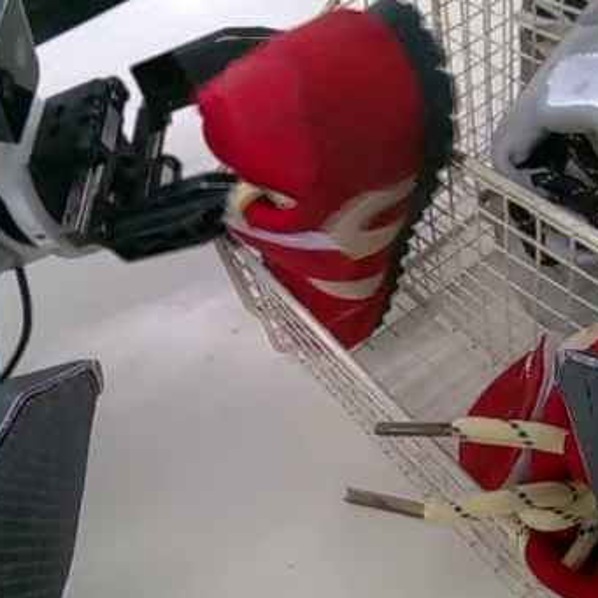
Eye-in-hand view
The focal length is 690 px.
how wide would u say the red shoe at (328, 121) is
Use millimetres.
~67 mm
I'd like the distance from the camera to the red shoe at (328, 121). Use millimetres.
~175 mm
